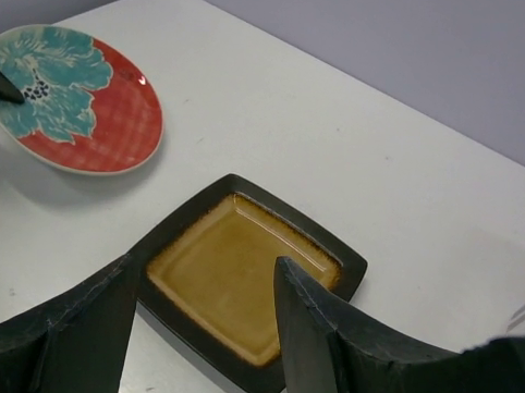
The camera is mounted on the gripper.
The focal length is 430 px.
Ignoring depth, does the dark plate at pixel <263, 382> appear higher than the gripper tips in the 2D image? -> No.
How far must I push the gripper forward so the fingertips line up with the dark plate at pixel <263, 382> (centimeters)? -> About 3.9 cm, forward only.
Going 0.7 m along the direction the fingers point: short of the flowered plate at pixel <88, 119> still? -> No
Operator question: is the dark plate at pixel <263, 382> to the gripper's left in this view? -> No
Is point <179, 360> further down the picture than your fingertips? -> Yes.
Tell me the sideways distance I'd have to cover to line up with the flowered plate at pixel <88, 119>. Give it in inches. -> Looks like 6.1 in to the left.
